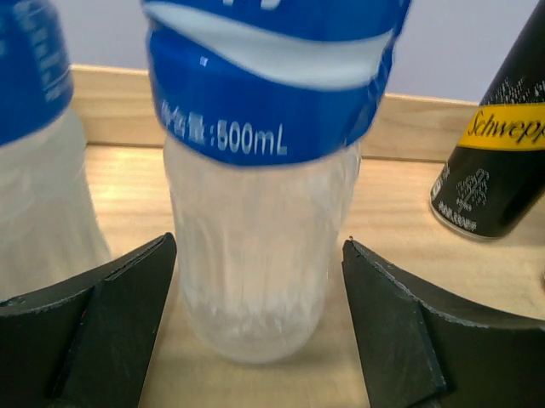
Work out how far the can is from the camera's viewpoint. Measure in centimeters.

Approx. 18.6 centimetres.

Is the separation between the spot at (528, 249) and the camera under 10 centimetres?

Nope.

Tell me the distance between the spot at (490, 93) and the spot at (92, 357). Measure in centimeters.

Approx. 22.4 centimetres.

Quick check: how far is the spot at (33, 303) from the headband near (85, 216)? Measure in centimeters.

I can't find the headband in this picture.

